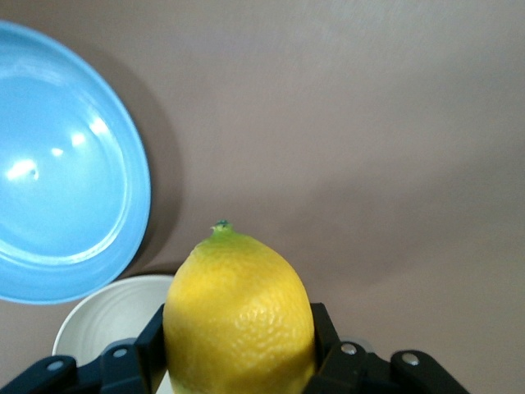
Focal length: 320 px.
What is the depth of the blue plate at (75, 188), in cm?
24.4
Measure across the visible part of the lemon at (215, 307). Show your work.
Actual span ≈ 6.2 cm
Edges: (164, 307), (309, 307)
Span in pixels = 309 - 164 = 145 px
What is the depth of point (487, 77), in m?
0.21
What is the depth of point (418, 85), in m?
0.21
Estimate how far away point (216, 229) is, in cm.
16.1
